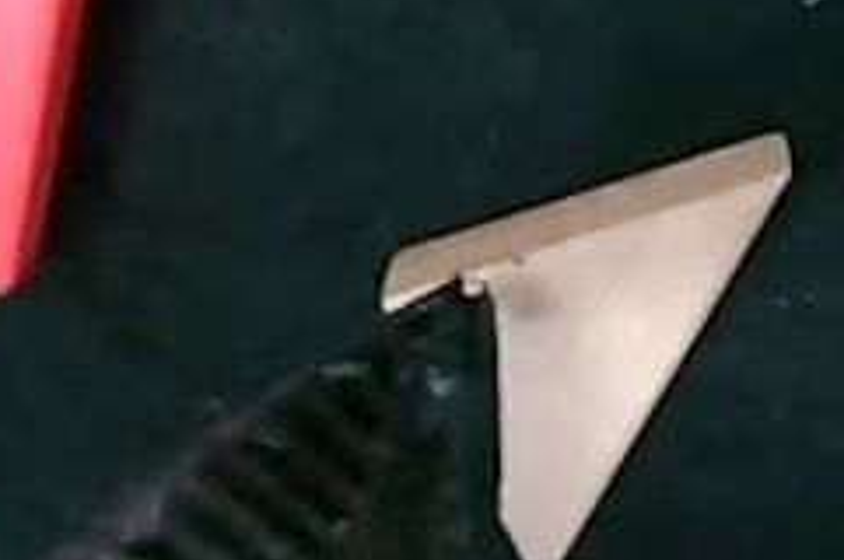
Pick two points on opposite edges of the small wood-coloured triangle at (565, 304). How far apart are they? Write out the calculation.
Physical size ≈ 2.3 cm
Edges: (450, 235), (675, 370)
Size in pixels = √((675 − 450)² + (370 − 235)²) = 262 px
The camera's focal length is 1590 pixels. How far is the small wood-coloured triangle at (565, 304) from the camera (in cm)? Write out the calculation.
Depth = focal length × physical size / size in pixels = 1590 × 2.3 / 262 = 14.0 cm
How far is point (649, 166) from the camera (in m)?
0.133
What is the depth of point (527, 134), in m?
0.132
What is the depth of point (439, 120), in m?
0.132
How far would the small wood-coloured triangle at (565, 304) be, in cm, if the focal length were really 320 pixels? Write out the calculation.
Depth = focal length × physical size / size in pixels = 320 × 2.3 / 262 = 2.8 cm
